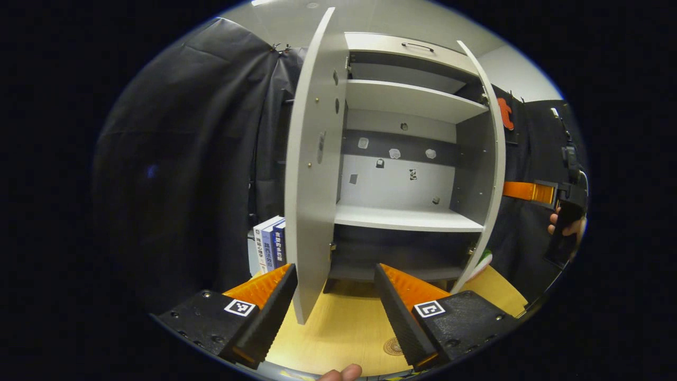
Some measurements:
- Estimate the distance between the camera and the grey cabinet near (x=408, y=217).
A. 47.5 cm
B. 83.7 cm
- A. 47.5 cm
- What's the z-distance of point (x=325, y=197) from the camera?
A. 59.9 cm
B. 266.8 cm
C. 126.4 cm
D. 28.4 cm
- D. 28.4 cm
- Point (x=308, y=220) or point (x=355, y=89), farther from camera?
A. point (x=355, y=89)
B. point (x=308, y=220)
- A. point (x=355, y=89)
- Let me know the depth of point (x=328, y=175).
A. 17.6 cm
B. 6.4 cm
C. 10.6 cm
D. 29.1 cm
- D. 29.1 cm
